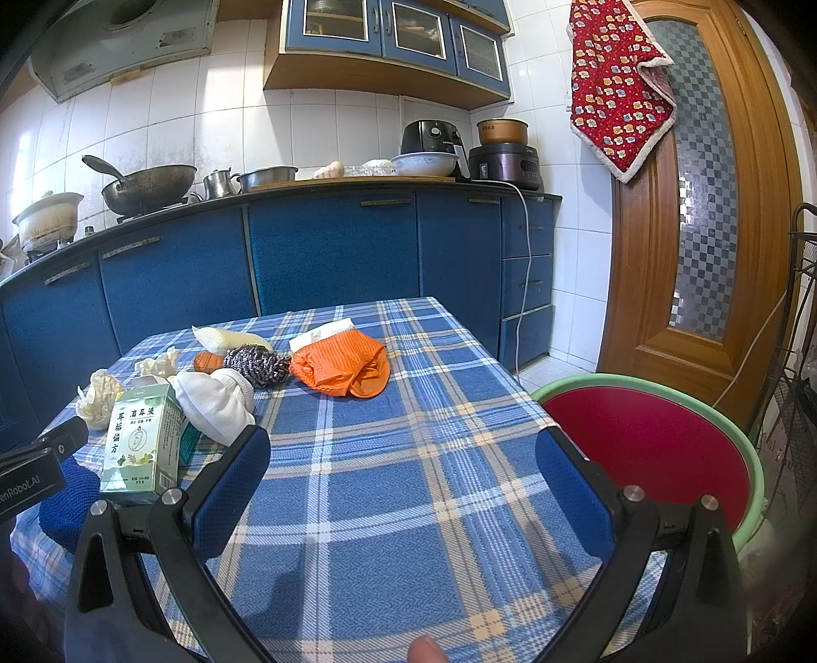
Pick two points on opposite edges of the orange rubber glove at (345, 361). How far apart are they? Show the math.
Real span: about 9.2 cm
Endpoints: (291, 359), (389, 364)
Apparent span = sqrt((389 - 291)^2 + (364 - 359)^2) = 98 px
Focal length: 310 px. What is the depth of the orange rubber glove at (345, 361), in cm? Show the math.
Depth = focal length * real span / apparent span = 310 * 9.2 / 98 = 29.1 cm
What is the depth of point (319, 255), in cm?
73.2
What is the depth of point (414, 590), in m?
0.10
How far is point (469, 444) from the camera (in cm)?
18.8
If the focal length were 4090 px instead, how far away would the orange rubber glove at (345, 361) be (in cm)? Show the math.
Depth = focal length * real span / apparent span = 4090 * 9.2 / 98 = 384.0 cm
